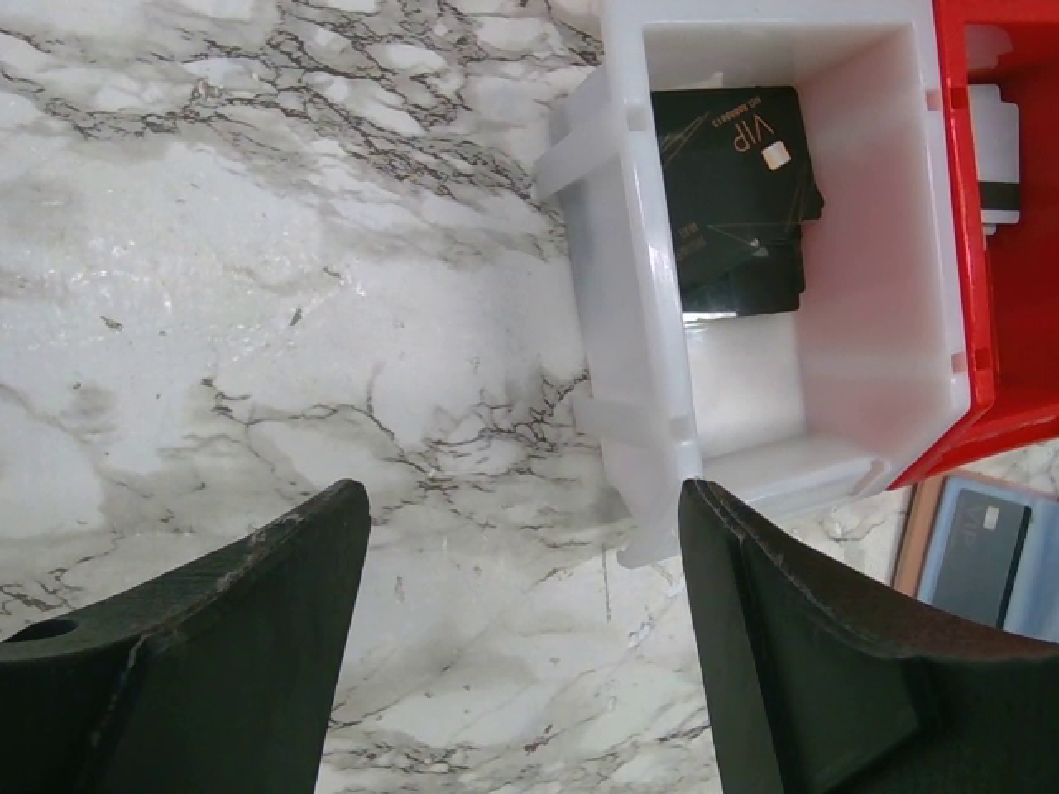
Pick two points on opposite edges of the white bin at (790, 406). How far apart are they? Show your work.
Physical size: about 13.0 cm
Edge pixels: (576, 287), (955, 250)
Apparent size = sqrt((955 - 576)^2 + (287 - 250)^2) = 381 px
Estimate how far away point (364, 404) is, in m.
0.254
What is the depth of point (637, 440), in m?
0.231
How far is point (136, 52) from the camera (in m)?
0.223
